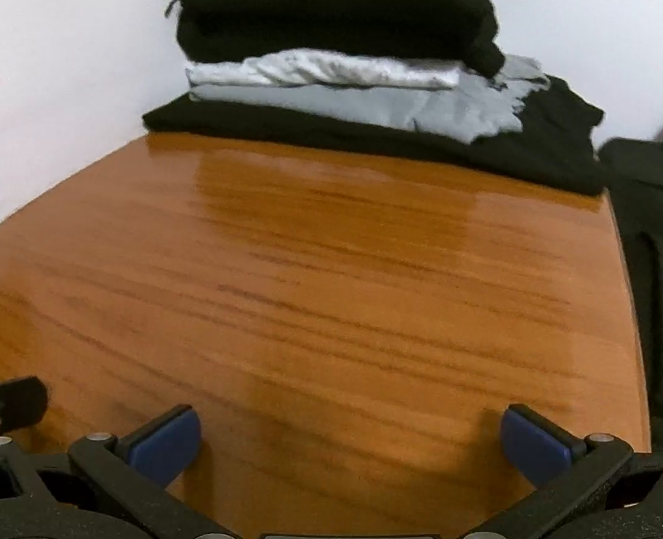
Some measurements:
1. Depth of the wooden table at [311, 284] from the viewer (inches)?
About 8.3 in.
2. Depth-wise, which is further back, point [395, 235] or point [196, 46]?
Point [196, 46] is farther.
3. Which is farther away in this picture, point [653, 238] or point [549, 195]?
The more distant is point [653, 238].
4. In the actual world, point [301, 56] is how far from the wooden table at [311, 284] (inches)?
That's roughly 11.0 in.
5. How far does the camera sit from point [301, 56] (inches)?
I'd say 15.7 in.
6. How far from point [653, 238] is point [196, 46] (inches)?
Around 21.6 in, point to point.
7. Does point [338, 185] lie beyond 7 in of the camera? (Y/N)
Y.
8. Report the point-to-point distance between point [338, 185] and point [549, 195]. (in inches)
Around 5.7 in.
